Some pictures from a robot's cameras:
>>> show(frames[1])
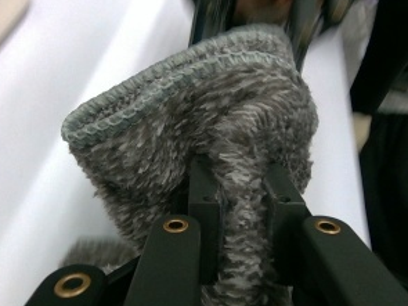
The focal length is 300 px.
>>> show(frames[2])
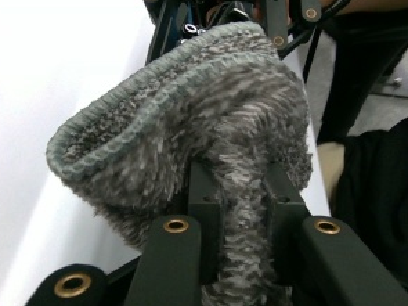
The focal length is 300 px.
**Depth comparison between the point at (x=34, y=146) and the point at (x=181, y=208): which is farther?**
The point at (x=34, y=146)

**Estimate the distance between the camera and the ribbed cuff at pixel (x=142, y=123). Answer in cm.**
8.9 cm

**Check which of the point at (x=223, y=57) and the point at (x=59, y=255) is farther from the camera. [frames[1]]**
The point at (x=59, y=255)

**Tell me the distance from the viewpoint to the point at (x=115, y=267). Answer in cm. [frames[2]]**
21.1 cm

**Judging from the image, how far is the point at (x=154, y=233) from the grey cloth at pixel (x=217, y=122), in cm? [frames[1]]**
4.1 cm

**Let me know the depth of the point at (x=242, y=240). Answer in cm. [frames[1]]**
8.3 cm

